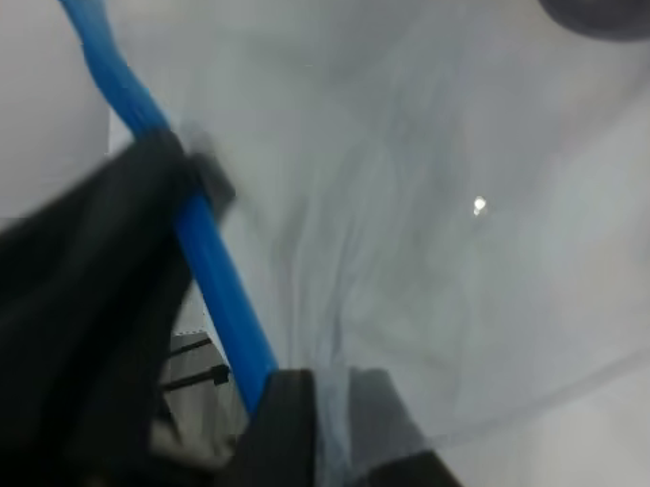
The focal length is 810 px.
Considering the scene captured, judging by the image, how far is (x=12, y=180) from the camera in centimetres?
93.2

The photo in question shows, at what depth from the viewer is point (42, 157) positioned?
0.912 metres

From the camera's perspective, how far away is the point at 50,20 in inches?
30.63

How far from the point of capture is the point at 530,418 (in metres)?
0.300

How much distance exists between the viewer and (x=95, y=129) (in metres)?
0.905

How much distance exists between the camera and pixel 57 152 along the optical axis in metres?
0.913

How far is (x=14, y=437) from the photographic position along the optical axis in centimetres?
10.6

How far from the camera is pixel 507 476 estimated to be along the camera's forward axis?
0.319 m

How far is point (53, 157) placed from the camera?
36.08 inches
